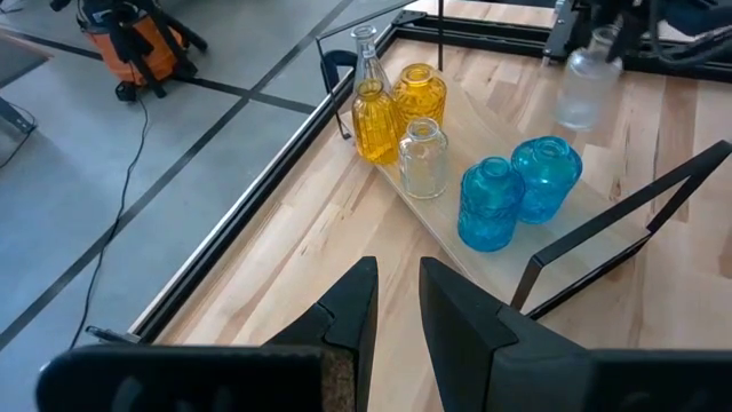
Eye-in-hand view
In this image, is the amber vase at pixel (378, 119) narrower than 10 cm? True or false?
true
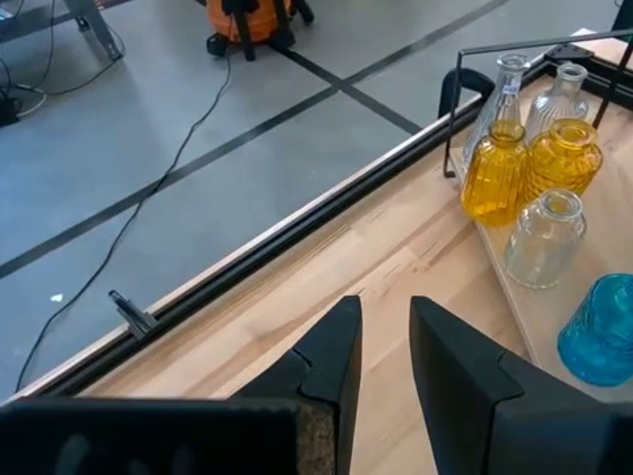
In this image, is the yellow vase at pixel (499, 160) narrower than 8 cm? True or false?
true
